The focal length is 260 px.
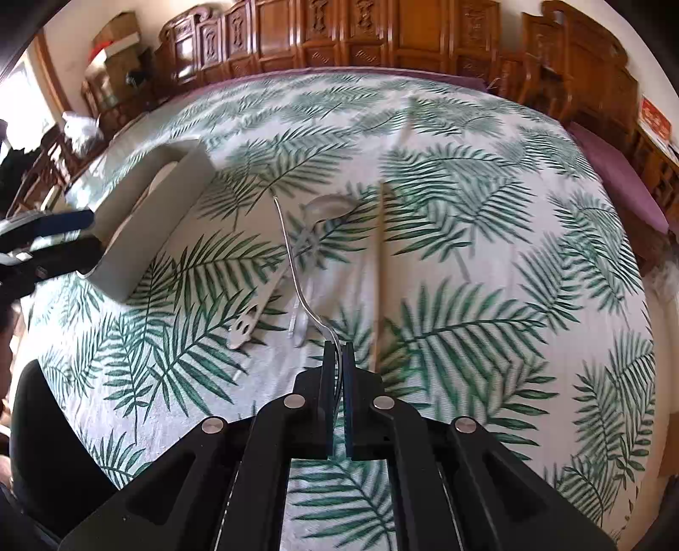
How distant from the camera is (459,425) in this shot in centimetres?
6.5

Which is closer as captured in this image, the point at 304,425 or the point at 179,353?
the point at 304,425

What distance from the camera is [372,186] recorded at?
0.24 meters

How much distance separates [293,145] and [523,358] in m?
0.33

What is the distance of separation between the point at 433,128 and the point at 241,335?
344 millimetres

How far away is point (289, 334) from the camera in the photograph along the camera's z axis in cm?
17.1

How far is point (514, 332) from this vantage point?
0.15 m

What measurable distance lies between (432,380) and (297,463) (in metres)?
0.10

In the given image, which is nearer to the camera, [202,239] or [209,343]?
[209,343]

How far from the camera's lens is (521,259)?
0.599 ft

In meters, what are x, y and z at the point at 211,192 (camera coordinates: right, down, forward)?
(-0.148, -0.110, 0.266)

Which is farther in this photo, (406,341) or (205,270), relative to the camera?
(205,270)

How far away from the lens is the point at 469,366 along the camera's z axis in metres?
0.15

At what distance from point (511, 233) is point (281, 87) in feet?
1.82

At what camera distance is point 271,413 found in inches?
2.80

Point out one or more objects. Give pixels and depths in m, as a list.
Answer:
- tray [169, 204]: 0.224 m
- flat metal utensil [258, 305]: 0.181 m
- metal fork [292, 263]: 0.200 m
- metal spoon [328, 206]: 0.229 m

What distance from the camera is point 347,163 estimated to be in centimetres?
26.1

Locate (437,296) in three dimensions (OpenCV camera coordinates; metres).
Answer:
(0.070, 0.007, 0.175)
